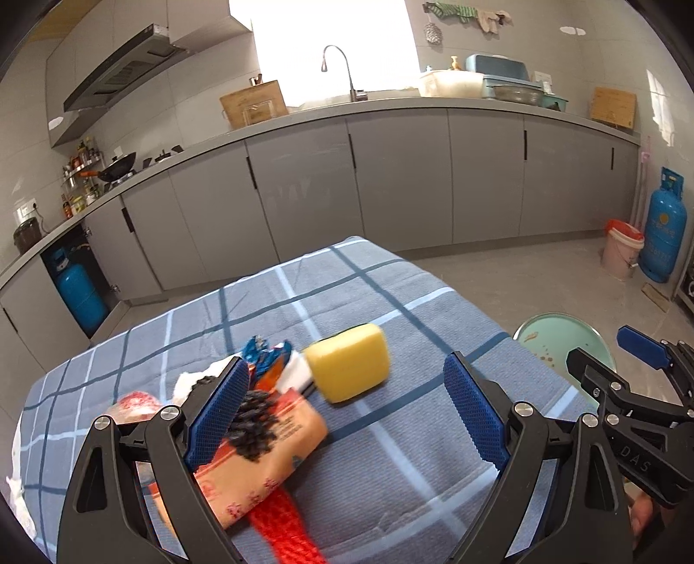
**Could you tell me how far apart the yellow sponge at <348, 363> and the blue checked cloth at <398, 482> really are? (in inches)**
4.3 inches

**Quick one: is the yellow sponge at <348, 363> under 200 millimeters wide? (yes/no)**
yes

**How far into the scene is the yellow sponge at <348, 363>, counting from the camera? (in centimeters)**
21.6 centimeters

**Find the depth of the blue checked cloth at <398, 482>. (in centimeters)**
16.0 centimeters

